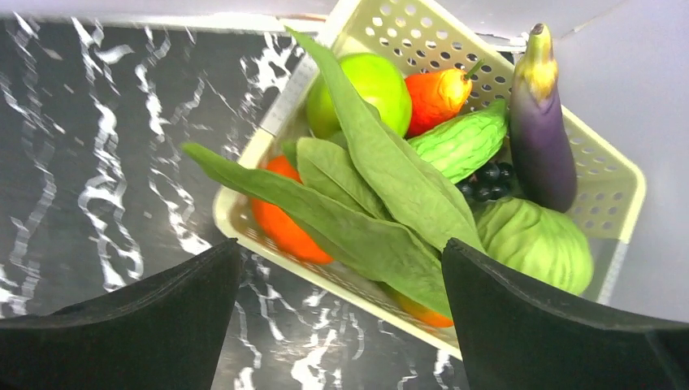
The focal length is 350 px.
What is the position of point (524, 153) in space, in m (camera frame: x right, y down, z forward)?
(0.141, -0.036, 0.275)

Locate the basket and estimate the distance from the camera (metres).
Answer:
[626,175], 0.301 metres

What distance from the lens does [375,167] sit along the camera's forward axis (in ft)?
0.58

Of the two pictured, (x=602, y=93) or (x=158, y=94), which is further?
(x=602, y=93)

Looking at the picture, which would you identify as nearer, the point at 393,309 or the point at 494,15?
the point at 393,309

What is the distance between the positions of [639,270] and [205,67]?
418 millimetres

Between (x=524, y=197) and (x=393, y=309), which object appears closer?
(x=393, y=309)

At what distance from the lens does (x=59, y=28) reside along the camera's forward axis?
0.842 feet

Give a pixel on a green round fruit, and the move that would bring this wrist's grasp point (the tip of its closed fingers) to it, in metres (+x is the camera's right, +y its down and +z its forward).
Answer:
[370,81], offset (0.019, -0.099, 0.091)

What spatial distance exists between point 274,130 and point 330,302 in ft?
0.53

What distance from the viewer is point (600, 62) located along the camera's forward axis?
33.8cm

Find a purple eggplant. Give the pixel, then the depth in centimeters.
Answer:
[540, 139], 26.0 centimeters

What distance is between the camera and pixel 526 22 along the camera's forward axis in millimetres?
346

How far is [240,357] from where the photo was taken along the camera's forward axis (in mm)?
281

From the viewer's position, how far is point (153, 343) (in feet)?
0.27

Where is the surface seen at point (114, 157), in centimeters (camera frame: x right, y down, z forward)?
(-17.3, -3.1, 26.3)

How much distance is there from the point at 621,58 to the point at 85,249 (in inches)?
18.87

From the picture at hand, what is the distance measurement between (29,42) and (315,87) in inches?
8.24

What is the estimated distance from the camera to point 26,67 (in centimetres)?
25.0

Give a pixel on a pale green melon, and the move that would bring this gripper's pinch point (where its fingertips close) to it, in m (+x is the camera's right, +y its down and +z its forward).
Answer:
[536,244], offset (0.140, 0.014, 0.104)

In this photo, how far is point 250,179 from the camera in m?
0.16
